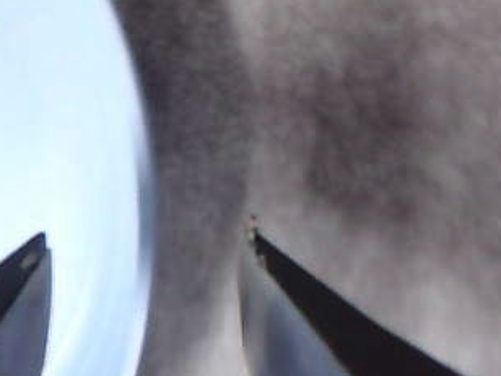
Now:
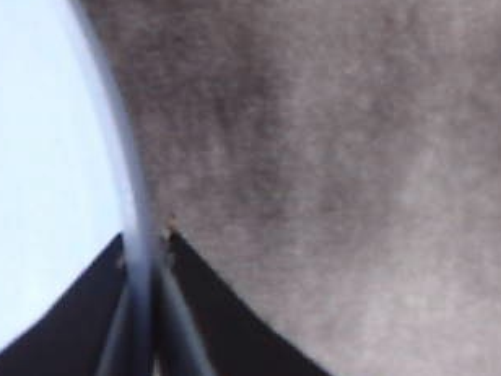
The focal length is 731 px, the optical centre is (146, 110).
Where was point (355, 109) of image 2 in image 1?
[288, 176]
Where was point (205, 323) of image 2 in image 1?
on the gripper
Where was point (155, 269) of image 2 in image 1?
on the gripper
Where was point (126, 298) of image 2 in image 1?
on the gripper
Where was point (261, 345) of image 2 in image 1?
on the gripper
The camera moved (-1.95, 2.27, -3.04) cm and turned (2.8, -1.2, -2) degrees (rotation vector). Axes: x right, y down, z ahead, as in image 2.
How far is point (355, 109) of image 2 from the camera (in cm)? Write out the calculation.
Same point in image 1: (288, 176)
Lens distortion: small
With the camera's turn undone = (288, 176) rotated by (-2.8, 1.2, 2) degrees = (302, 218)
Parallax in y = 218 - 109 = 109 px
Pixels from centre = 218 - 110 = 108 px
Depth = (focal length · move down - pixels from centre · move ahead) / parallax = (731 · 2.27 - 108 · (-3.04)) / 109 = (1659.37 - (-328.32)) / 109 = 1987.69 / 109 = 18.2 cm
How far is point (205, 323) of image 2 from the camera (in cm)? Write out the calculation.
Same point in image 1: it moves with the camera, so can't triangulate
Depth by eye ≈ 9.5 cm
